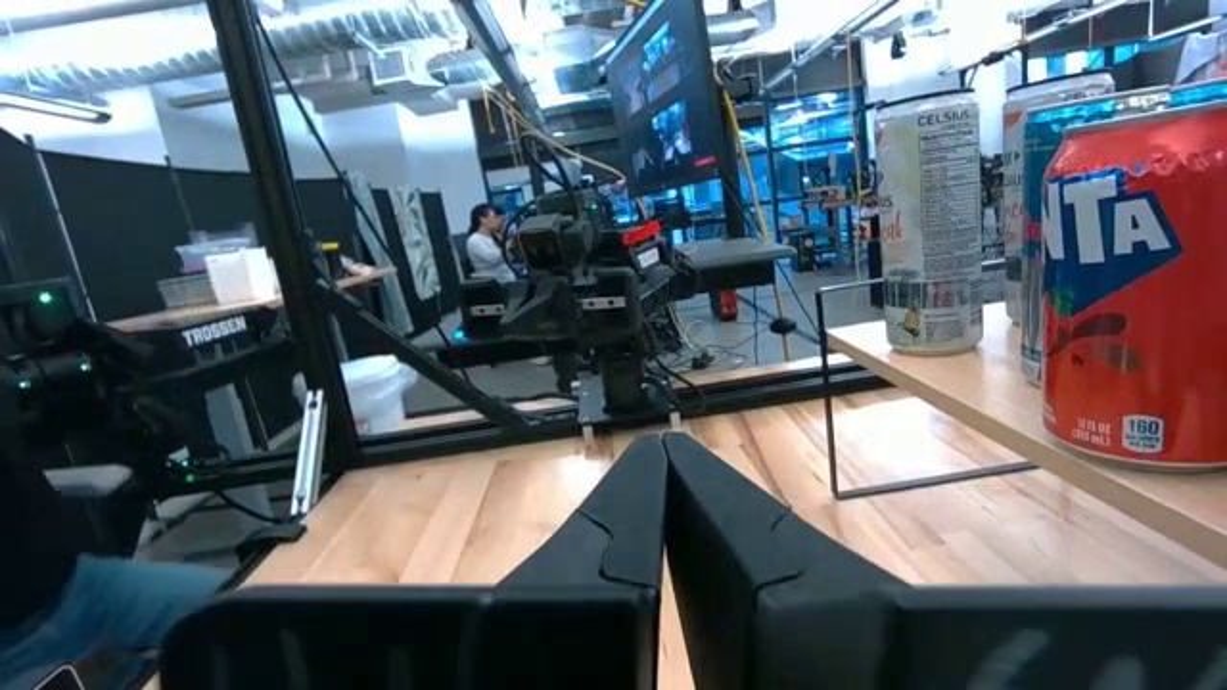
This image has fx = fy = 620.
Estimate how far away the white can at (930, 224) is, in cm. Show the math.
True size: about 15.5 cm
Opposite edges: (925, 96), (936, 354)
Apparent size = sqrt((936 - 925)^2 + (354 - 96)^2) = 258 px
Depth = focal length * true size / apparent size = 620 * 15.5 / 258 = 37.2 cm
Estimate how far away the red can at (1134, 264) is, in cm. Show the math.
True size: about 11.6 cm
Opposite edges: (1134, 117), (1134, 462)
Apparent size = 462 - 117 = 345 px
Depth = focal length * true size / apparent size = 620 * 11.6 / 345 = 20.8 cm
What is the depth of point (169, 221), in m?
3.34
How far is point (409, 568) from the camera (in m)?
0.52
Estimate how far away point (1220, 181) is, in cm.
18.7
